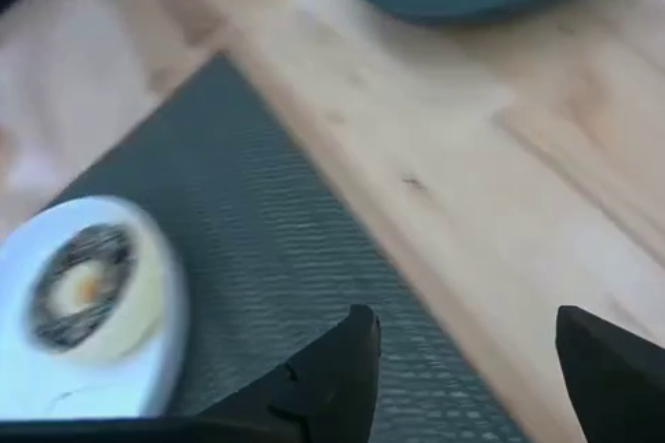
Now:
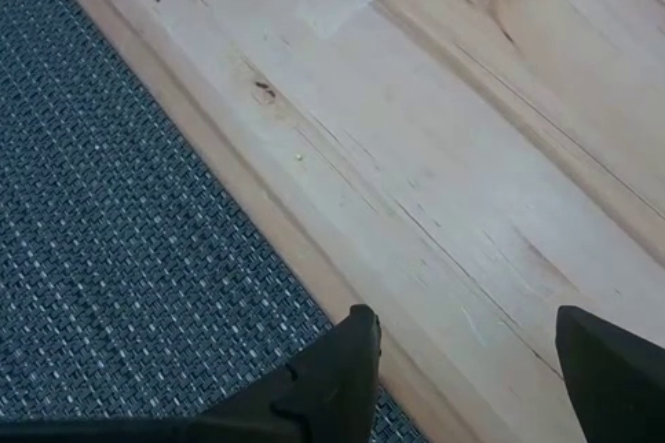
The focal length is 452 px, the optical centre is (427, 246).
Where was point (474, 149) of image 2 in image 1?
[567, 226]
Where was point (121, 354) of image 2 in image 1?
hidden
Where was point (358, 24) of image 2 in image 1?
[478, 134]
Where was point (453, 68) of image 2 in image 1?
[551, 165]
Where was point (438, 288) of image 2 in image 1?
[542, 330]
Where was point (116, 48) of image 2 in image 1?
[309, 157]
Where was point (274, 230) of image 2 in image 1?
[420, 285]
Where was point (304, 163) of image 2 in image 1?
[441, 237]
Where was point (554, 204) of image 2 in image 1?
[631, 268]
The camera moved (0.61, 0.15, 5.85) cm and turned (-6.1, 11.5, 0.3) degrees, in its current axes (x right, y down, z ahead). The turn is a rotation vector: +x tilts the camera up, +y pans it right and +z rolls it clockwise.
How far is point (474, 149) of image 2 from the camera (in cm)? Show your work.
Same point in image 1: (567, 226)
Lens distortion: small
Corrected for the turn = (567, 226) rotated by (6.1, -11.5, -0.3) degrees = (473, 179)
Shift in y = 179 − 149 = 30 px
Pixels from centre = 179 − 246 = -67 px
Depth = (focal length × move down − pixels from centre × move ahead) ÷ shift = (452 × 0.15 − (-67) × 5.85) ÷ 30 = (67.8 − (-391.95)) ÷ 30 = 459.75 ÷ 30 = 15.3 cm
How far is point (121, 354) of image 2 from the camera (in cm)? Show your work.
Same point in image 1: hidden, so can't triangulate
Depth by eye ≈ 15.0 cm
